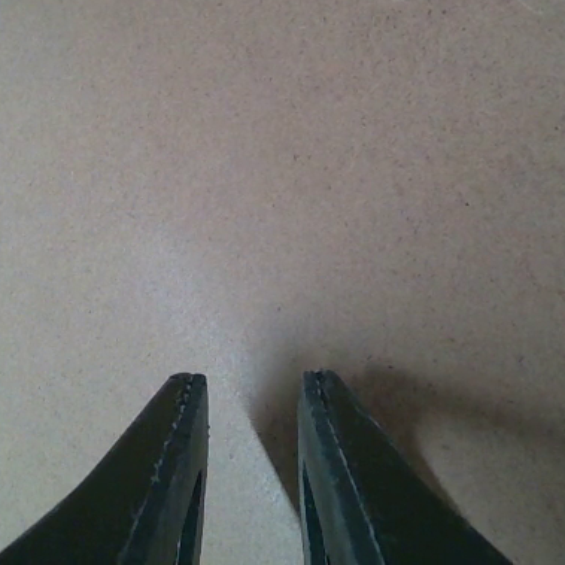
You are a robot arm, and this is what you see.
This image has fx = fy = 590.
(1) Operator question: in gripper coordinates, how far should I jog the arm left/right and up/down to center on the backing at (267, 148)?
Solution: 0.002 m to the right / 0.030 m up
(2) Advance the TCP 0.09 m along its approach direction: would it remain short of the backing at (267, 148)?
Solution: no
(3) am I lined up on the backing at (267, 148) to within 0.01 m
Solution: no
